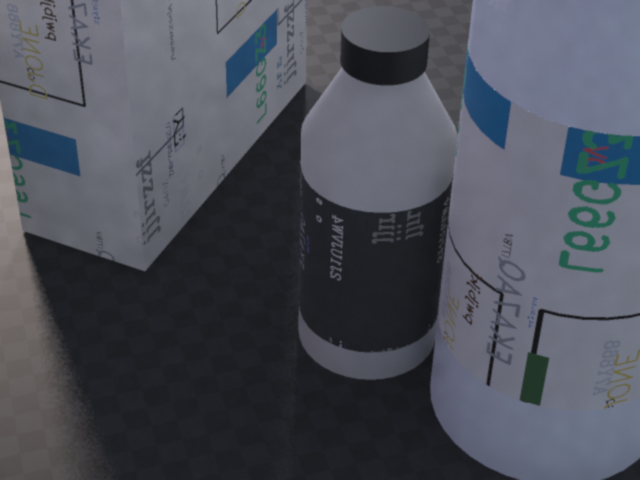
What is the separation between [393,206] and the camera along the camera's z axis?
0.441 metres

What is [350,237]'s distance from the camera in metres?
0.452

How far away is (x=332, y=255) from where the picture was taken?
18.17 inches

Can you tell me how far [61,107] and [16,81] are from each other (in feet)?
0.070

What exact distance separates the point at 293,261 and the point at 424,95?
0.451 ft

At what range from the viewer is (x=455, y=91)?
654mm

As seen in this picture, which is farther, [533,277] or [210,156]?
[210,156]

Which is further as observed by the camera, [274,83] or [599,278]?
[274,83]

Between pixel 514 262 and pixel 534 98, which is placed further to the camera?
pixel 514 262

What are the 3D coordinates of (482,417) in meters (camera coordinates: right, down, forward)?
(0.058, 0.063, 0.452)

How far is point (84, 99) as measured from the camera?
495 mm

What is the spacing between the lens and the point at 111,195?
52.1cm

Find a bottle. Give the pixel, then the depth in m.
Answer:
(375, 201), 0.439 m

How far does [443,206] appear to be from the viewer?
45.7cm

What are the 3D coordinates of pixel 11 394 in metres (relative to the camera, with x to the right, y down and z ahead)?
(-0.119, 0.059, 0.487)

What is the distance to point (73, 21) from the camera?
0.473 metres

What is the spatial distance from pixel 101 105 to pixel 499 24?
18.9cm

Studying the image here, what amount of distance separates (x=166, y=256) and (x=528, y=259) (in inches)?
7.96
